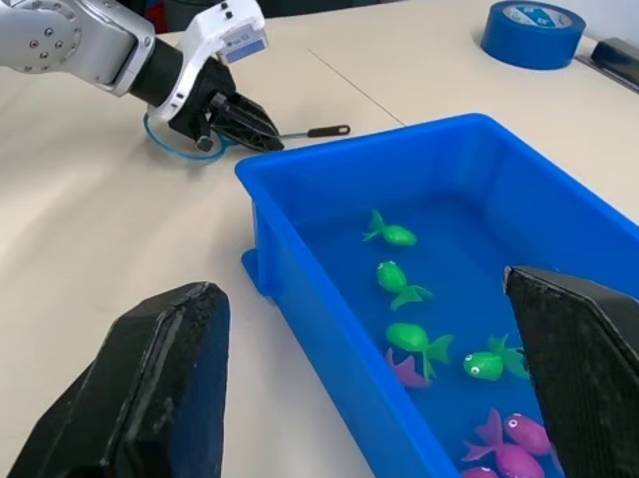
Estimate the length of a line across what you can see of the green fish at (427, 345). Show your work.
True span ≈ 3.1 cm
Edges: (406, 323), (445, 363)
Span in the image = √((445 - 406)² + (363 - 323)²) = 56 px
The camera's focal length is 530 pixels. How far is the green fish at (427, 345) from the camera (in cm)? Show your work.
Distance from the camera = focal length · true span / span in the image = 530 · 3.1 / 56 = 29.3 cm
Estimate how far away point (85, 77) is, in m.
0.391
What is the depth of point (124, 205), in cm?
41.4
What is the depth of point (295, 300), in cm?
30.4
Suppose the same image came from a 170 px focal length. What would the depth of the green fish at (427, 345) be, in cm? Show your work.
Distance from the camera = focal length · true span / span in the image = 170 · 3.1 / 56 = 9.4 cm
